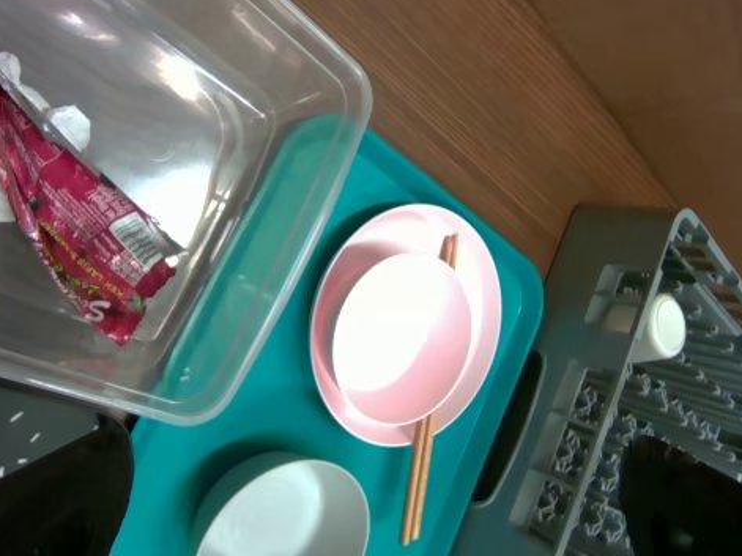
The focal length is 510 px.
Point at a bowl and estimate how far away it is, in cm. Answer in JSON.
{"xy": [402, 326], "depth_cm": 40.2}
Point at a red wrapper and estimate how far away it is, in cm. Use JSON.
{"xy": [90, 232], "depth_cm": 25.8}
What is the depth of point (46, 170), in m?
0.228
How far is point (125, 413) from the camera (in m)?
0.297
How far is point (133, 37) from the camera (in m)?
0.279
